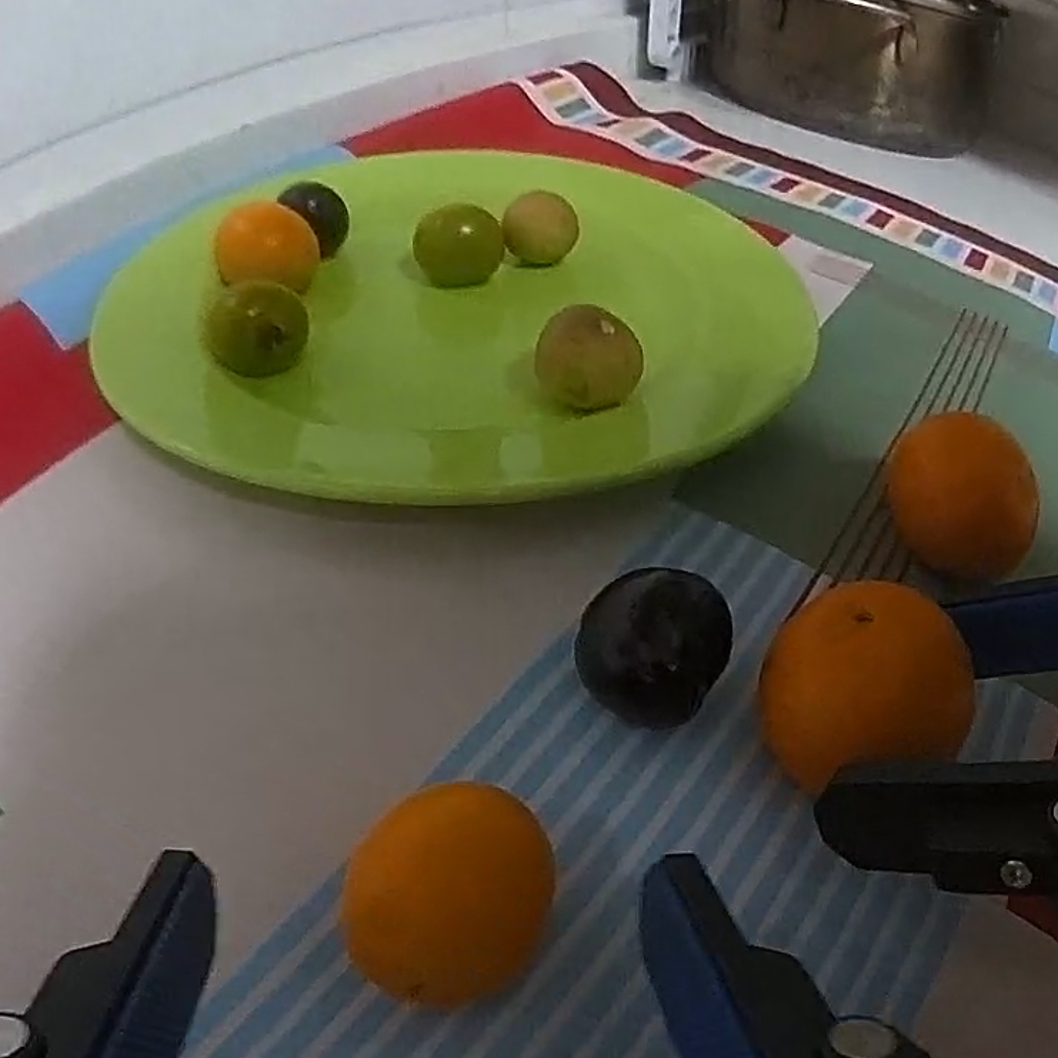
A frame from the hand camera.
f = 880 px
**Question:** If the green plate @ (409, 394) were pushed to the small orange fruit @ (449, 884), would it move closer to the viewer or farther from the viewer?
**Answer:** closer

**Question:** Toward which side of the frame must the dark fruit @ (654, 633) be moved to get to the small orange fruit @ (449, 884)? Say left or right.
**Answer:** left

**Question:** The dark fruit @ (654, 633) doesn't move. Which direction in the frame, up or down, does the small orange fruit @ (449, 884) have to travel to reach it?
**Answer:** up

